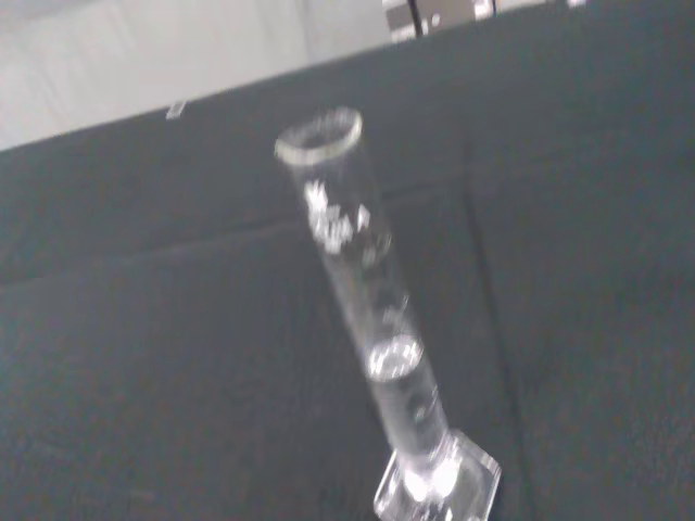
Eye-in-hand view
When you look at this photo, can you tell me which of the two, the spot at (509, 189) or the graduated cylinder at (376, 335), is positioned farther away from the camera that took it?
The spot at (509, 189)
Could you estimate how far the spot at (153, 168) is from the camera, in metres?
0.739 metres
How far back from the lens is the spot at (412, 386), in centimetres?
27.4 centimetres
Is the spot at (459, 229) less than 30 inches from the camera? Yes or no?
Yes
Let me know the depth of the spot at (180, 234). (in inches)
23.9 inches
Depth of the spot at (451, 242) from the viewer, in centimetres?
48.6 centimetres
